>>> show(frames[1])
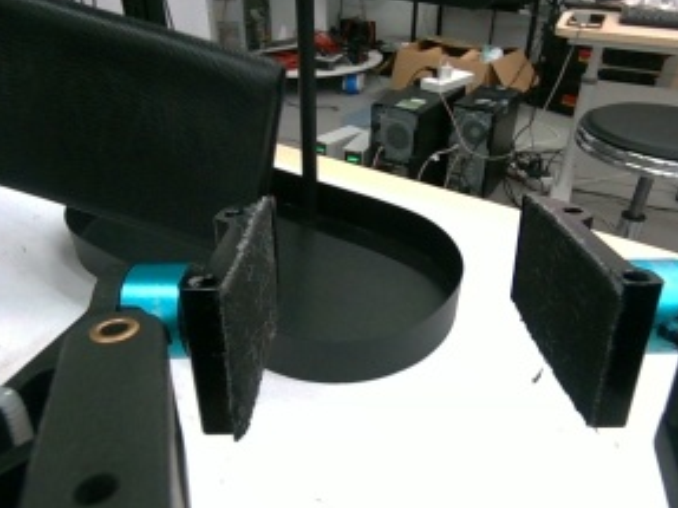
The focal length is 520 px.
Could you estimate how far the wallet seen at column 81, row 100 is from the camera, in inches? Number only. 9.4
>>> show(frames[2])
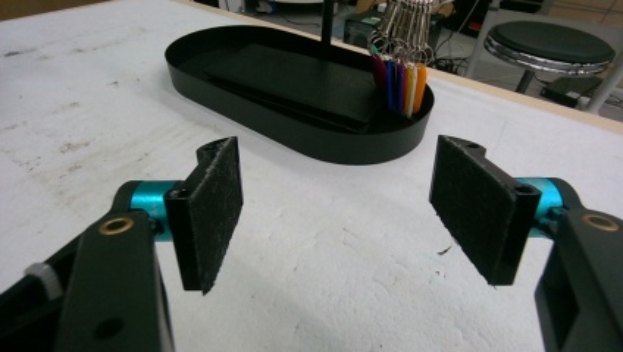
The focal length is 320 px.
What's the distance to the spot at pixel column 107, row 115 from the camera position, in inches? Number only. 11.7
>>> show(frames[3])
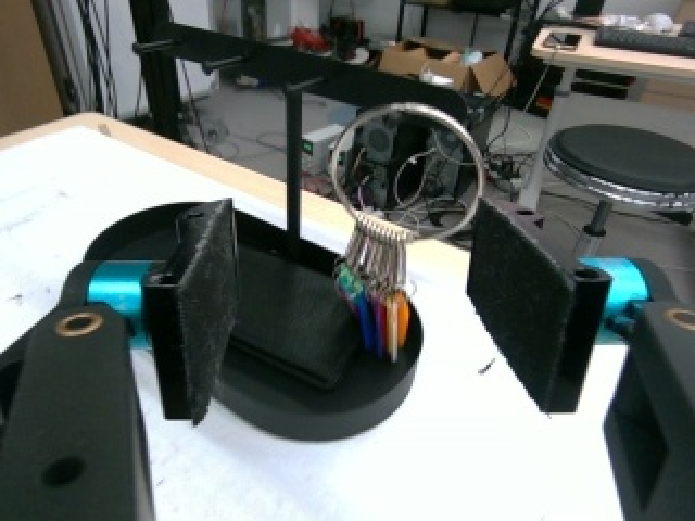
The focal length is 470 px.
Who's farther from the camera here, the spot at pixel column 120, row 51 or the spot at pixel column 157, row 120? spot at pixel column 120, row 51
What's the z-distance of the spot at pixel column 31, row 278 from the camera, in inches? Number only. 15.5
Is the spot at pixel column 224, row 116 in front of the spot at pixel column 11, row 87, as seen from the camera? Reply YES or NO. NO.
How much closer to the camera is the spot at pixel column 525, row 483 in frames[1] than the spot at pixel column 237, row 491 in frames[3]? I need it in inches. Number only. 1.7
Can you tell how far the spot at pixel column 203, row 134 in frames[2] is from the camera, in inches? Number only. 11.1
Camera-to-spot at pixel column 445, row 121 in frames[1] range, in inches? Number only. 67.2
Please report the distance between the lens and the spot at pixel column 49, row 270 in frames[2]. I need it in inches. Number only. 2.5
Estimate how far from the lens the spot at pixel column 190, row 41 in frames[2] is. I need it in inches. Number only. 15.1
